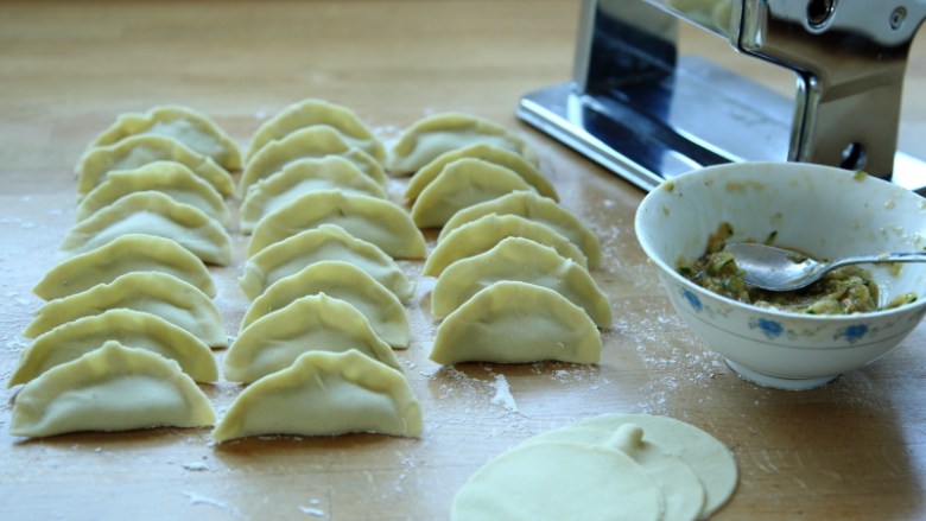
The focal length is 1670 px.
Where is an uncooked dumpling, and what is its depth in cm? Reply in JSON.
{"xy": [121, 332], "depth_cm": 72.9}
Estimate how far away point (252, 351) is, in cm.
73.0
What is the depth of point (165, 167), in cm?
86.2
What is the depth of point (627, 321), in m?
0.786
